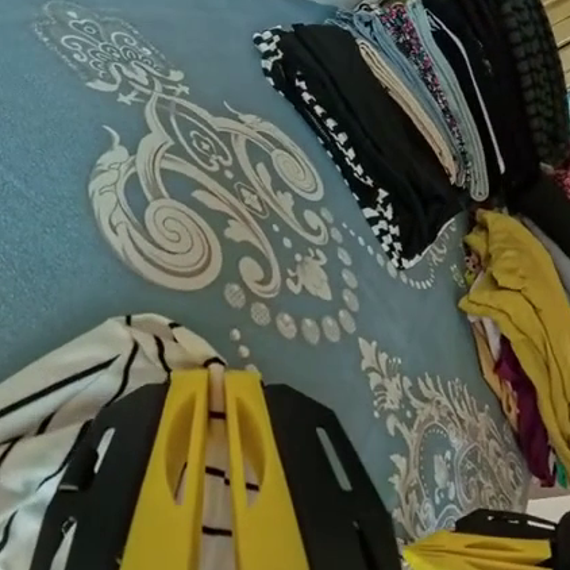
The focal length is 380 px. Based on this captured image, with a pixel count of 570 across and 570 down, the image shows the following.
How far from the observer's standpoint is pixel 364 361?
0.31 meters

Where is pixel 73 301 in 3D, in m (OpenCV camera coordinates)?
(-0.099, 0.004, 0.162)

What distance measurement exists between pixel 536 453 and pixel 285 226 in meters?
0.58

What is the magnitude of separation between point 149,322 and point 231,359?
0.06 m

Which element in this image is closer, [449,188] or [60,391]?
[60,391]

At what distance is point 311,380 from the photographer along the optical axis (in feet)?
0.85

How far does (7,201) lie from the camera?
6.20 inches

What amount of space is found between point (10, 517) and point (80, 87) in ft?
0.85

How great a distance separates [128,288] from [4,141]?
0.366 ft

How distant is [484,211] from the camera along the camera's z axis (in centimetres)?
71.4

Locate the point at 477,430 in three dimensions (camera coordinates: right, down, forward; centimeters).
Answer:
(26.4, 17.5, 45.3)

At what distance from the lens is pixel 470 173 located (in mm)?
702

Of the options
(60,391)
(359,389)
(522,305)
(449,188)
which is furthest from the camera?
(449,188)

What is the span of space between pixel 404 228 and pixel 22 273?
378 mm

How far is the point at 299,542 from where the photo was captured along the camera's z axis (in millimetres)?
63

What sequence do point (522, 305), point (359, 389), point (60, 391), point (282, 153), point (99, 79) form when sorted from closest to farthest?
1. point (60, 391)
2. point (99, 79)
3. point (359, 389)
4. point (282, 153)
5. point (522, 305)

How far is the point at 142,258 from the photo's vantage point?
201mm

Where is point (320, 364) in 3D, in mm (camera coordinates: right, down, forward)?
(27, 56, 272)

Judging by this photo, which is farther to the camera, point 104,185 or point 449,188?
point 449,188

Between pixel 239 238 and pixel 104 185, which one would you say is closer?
pixel 104 185

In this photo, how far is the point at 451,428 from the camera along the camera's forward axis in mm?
395

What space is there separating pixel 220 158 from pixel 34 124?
0.14 m

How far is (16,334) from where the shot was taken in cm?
13.7
